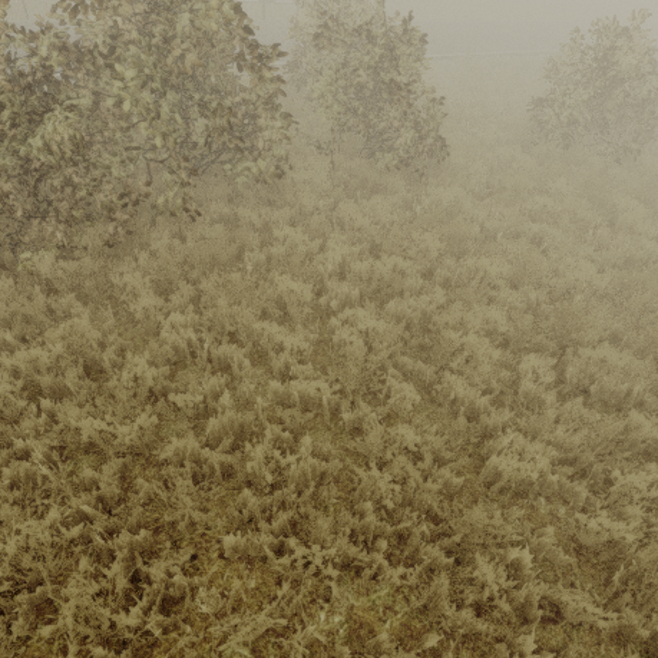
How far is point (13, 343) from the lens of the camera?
16.4 ft

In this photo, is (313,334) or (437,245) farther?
(437,245)

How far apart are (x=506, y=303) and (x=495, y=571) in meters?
3.76

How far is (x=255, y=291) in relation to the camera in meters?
6.21

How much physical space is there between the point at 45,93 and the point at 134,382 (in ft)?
12.8

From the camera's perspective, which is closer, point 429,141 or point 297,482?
point 297,482

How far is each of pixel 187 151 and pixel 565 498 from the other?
820cm

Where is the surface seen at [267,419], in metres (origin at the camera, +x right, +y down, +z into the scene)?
(-0.68, 1.00, 4.96)

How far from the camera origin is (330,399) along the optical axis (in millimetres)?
4974

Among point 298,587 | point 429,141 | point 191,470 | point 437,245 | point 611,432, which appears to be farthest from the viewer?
point 429,141

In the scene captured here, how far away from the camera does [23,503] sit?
3.50 meters

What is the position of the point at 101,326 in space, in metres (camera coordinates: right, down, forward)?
(-2.76, -0.02, 5.46)

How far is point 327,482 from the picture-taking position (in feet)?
14.1

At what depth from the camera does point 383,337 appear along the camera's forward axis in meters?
5.46

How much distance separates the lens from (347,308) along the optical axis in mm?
5990

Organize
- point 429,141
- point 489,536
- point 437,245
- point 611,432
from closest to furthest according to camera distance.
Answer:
point 489,536 < point 611,432 < point 437,245 < point 429,141

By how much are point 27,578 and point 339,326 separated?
404cm

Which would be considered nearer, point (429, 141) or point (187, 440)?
point (187, 440)

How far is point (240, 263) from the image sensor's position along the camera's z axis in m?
7.22

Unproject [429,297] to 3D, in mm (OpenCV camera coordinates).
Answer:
(1385, -419, 6480)

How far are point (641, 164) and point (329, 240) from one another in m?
9.16

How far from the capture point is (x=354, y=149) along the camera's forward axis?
33.7 ft

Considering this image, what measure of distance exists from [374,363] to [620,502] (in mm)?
2744
